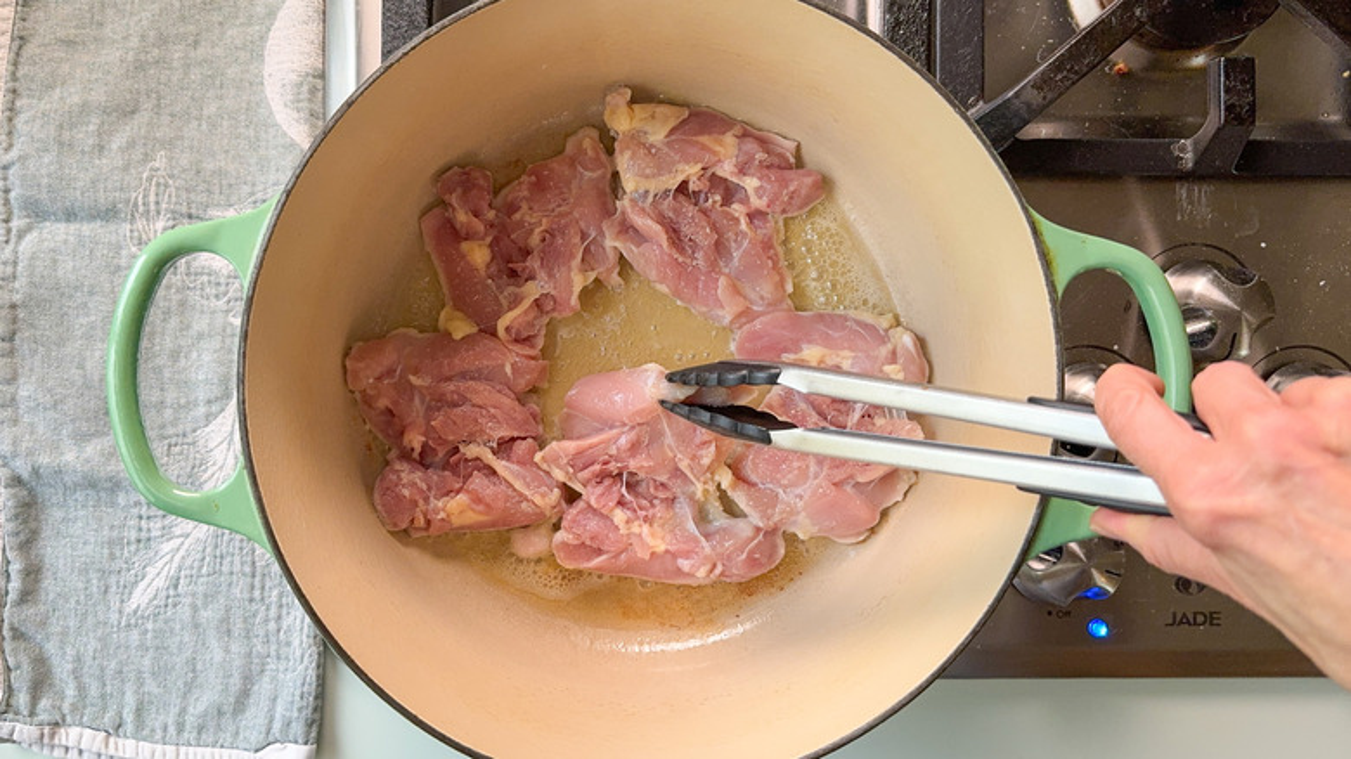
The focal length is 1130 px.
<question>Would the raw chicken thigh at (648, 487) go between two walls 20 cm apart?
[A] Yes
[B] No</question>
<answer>[A] Yes</answer>
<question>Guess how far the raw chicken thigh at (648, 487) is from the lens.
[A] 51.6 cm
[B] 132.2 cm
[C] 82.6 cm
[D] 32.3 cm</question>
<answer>[A] 51.6 cm</answer>
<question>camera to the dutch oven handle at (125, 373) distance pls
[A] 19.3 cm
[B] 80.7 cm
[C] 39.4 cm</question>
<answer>[C] 39.4 cm</answer>
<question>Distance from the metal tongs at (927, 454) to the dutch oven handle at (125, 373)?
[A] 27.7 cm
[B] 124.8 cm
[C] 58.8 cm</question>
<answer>[A] 27.7 cm</answer>
